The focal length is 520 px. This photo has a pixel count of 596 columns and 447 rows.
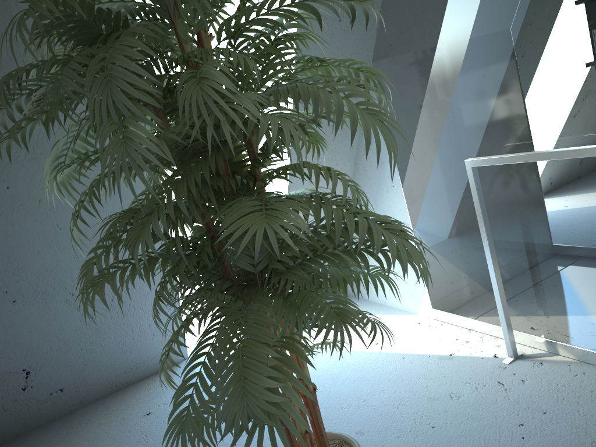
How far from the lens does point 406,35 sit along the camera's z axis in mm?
2244

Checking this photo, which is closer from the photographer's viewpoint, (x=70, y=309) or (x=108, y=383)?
(x=70, y=309)

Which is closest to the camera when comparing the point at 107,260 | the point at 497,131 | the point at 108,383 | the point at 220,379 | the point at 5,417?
the point at 220,379

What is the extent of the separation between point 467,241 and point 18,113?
187 centimetres

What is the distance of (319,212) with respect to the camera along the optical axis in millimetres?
1068

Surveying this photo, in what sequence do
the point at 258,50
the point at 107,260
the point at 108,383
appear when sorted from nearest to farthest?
the point at 107,260 < the point at 258,50 < the point at 108,383

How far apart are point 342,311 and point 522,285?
1.38 metres

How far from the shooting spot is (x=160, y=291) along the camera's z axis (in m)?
1.17

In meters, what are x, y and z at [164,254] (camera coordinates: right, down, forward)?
(-0.33, 0.07, 1.26)

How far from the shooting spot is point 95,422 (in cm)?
267

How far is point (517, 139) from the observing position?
6.33 feet

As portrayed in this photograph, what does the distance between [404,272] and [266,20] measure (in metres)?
0.67

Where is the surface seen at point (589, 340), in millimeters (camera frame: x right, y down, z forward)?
(1099, 442, 1947)

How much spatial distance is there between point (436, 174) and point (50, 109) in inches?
68.4

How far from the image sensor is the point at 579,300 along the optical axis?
192cm

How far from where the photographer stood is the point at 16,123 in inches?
38.8

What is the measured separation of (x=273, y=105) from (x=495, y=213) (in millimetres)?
1431

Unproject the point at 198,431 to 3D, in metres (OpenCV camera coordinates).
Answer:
(-0.21, 0.44, 1.10)

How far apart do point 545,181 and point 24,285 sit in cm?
214

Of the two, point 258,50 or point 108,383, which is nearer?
point 258,50

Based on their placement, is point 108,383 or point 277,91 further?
point 108,383

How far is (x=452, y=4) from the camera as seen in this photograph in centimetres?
198

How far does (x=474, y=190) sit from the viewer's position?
2.03 metres
